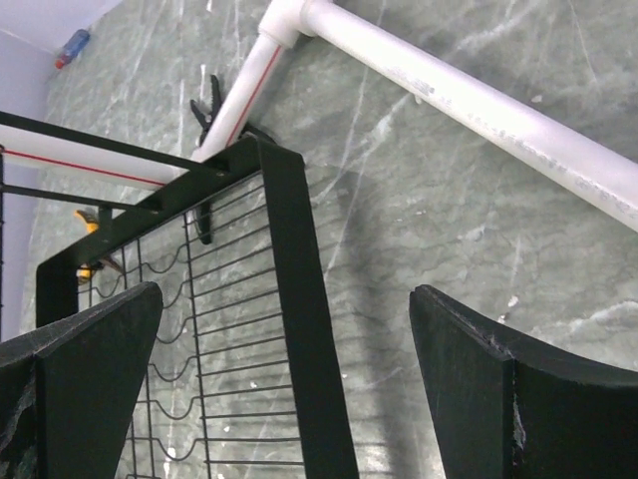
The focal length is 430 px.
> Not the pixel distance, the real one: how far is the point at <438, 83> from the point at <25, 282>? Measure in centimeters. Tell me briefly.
Just about 81.2 cm.
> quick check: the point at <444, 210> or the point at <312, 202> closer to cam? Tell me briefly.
It's the point at <444, 210>.
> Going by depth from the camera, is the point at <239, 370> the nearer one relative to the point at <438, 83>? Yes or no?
No.
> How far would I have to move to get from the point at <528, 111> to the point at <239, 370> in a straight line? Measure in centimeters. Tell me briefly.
Around 30.0 cm.
